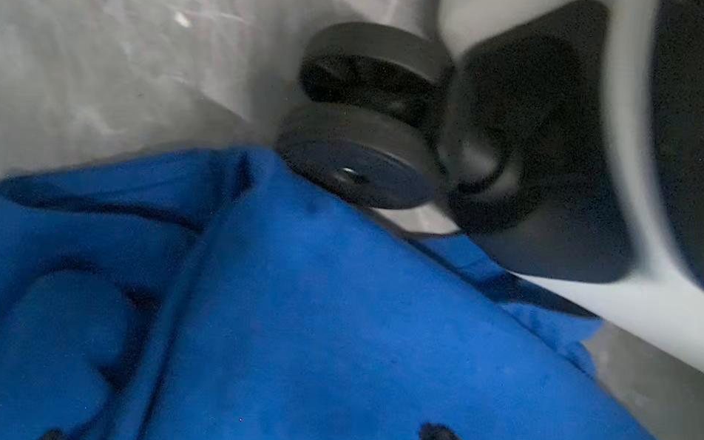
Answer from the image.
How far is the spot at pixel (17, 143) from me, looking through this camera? 5.5 inches.
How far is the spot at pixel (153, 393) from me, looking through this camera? 5.5 inches.
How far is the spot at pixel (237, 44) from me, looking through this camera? 7.3 inches.
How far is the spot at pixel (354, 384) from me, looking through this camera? 7.2 inches.
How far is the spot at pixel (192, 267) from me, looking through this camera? 6.1 inches.
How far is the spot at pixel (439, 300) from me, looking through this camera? 8.3 inches.
